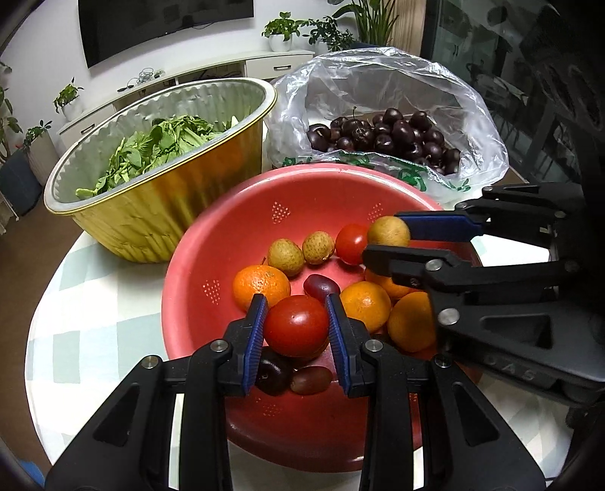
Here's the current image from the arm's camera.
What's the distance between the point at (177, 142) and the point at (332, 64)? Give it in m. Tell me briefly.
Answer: Roughly 0.183 m.
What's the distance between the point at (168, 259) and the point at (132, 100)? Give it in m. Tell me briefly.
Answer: Roughly 1.863 m.
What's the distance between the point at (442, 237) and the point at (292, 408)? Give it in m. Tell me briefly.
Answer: Roughly 0.132 m.
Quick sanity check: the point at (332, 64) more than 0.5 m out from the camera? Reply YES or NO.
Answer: NO.
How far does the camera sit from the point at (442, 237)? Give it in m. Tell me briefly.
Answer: 0.121 m or so.
